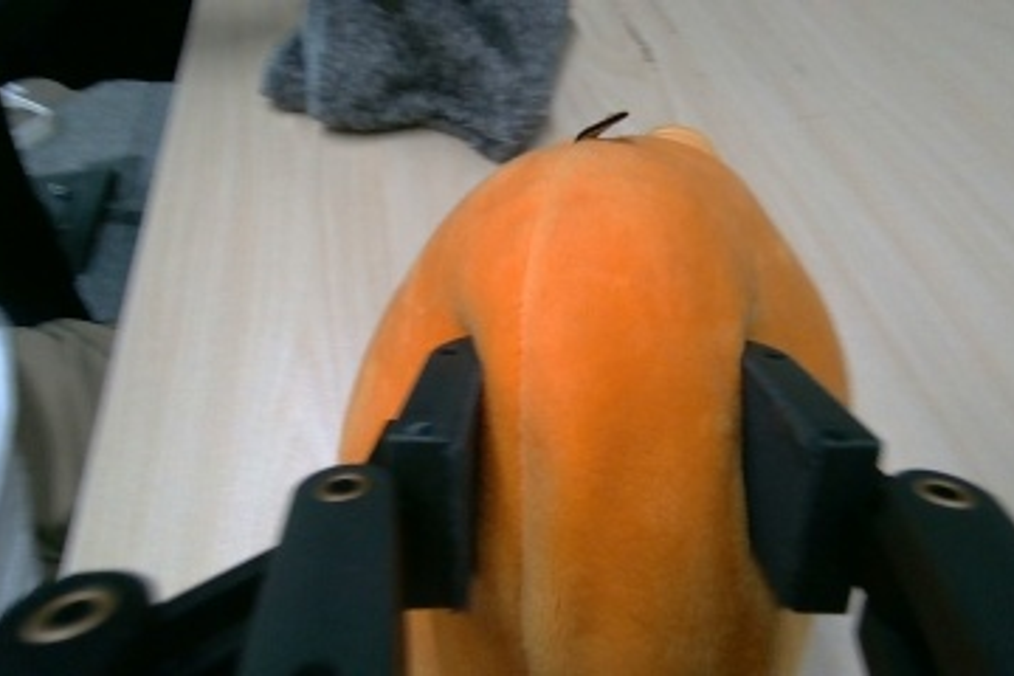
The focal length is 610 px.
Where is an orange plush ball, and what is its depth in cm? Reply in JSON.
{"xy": [606, 266], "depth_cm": 8.3}
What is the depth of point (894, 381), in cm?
22.1
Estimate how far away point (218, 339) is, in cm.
23.3
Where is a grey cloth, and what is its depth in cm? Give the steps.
Pixel: (395, 63)
Edges: (263, 80), (553, 80)
Size in pixels = 553 - 263 = 290 px
Actual size ≈ 14.8 cm
Distance = focal length × actual size / size in pixels = 610 × 14.8 / 290 = 31.1 cm
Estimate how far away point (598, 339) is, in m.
0.080
